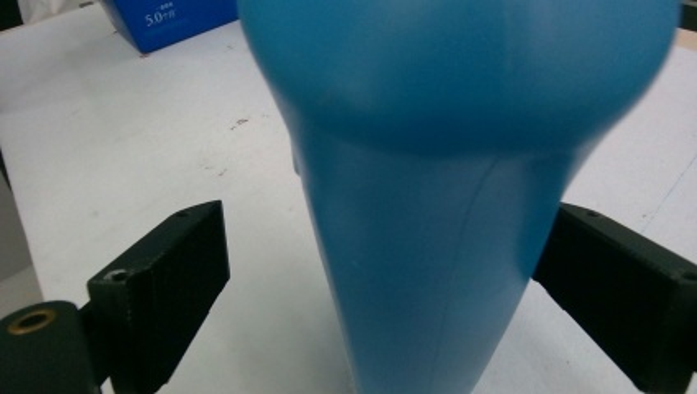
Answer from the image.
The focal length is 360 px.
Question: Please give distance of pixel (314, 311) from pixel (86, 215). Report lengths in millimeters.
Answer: ~175 millimeters

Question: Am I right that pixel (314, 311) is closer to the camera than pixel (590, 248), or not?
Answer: no

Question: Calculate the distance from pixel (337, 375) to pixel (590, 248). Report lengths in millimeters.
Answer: ~123 millimeters

